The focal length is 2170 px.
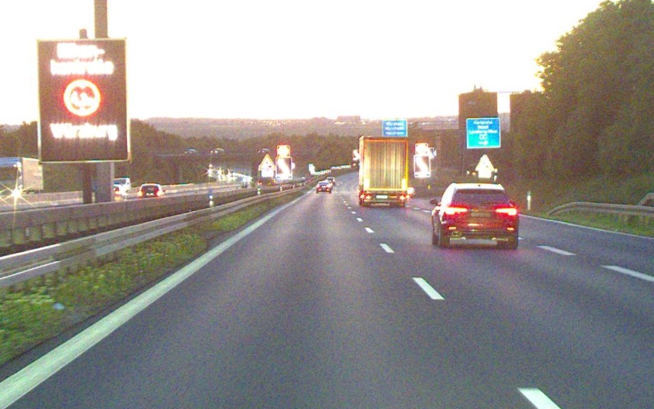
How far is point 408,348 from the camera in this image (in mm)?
19508

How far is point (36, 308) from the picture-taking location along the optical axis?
23580 mm

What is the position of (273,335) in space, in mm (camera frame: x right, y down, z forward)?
(-527, 1273, 21243)

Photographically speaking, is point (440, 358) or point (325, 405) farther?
point (440, 358)

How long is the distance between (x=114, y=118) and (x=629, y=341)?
77.2ft

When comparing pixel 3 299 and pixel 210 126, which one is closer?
pixel 3 299

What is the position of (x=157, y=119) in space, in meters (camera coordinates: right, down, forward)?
(-3.36, -1.68, 42.83)

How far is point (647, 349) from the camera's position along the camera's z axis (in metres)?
19.6

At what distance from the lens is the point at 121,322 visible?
22.9 meters

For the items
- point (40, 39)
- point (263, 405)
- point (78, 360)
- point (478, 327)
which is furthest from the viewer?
point (40, 39)

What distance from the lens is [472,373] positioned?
17.3 meters

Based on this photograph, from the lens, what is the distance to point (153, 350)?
19.1 m

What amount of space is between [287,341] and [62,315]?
396 centimetres

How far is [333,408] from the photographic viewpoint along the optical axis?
14.6 metres

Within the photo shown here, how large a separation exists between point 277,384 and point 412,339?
4.61 m

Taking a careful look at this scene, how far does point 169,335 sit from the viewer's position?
21.0 metres

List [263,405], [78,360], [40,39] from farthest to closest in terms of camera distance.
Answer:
[40,39] > [78,360] > [263,405]

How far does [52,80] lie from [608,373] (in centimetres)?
2641

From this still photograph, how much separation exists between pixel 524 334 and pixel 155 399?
7.07 m

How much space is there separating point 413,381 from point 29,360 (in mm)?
3818

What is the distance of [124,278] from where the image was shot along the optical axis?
31.1 meters

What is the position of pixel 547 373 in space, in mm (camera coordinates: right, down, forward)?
(1764, 1340, 17293)

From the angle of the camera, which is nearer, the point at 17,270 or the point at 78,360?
the point at 78,360
